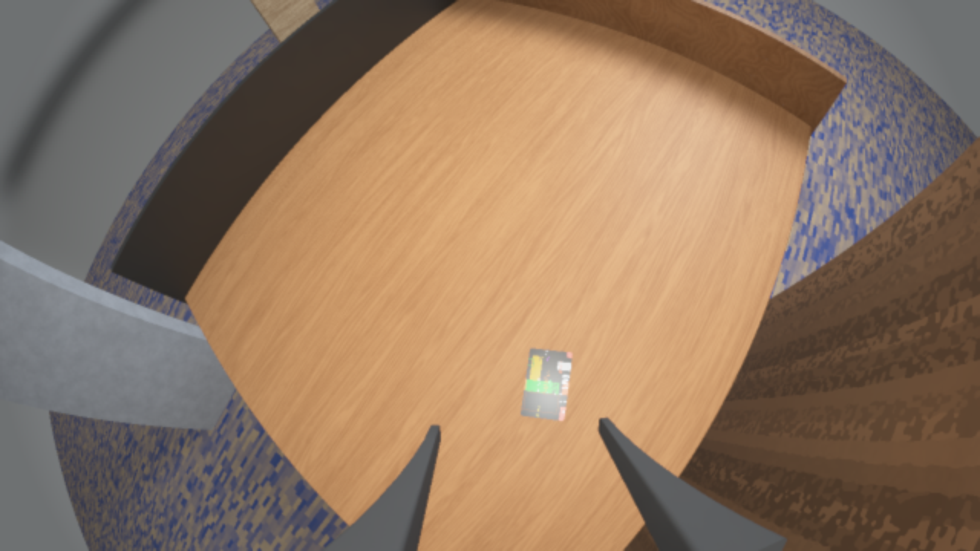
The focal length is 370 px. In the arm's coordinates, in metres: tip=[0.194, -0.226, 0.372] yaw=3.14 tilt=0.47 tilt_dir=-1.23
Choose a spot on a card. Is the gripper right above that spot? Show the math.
Card: at (547, 384)
Where the gripper would land: (542, 412)
Offset right in the image ≈ 0.008 m
Offset up in the image ≈ 0.035 m
Image right, in the arm's axes = (cos(yaw), sin(yaw)) = (cos(3.14), sin(3.14)) = (-1.000, 0.002)
Image up, in the arm's axes = (-sin(yaw), cos(yaw)) = (-0.002, -1.000)
Move = offset right × image right + offset up × image up = 0.008 × (-1.000, 0.002) + 0.035 × (-0.002, -1.000) = (-0.008, -0.035) m
Goal = tip + move = (0.194, -0.226) + (-0.008, -0.035) = (0.186, -0.261) m
Length of the move = √((-0.008)² + (-0.035)²) = 0.036 m
Lined up (within 0.02 m)? 0.036 ≥ 0.02, so no
